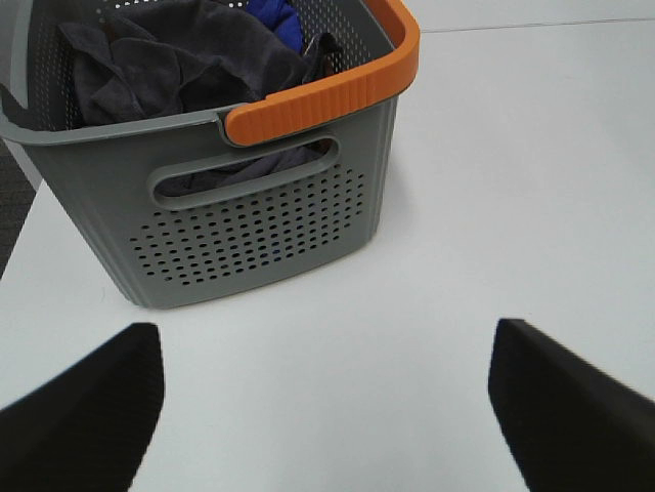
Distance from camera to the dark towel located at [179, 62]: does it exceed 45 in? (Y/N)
N.
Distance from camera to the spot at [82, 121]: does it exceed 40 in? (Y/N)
N.
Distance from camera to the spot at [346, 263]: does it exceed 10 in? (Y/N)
Y.
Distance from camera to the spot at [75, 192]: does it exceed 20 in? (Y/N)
N.
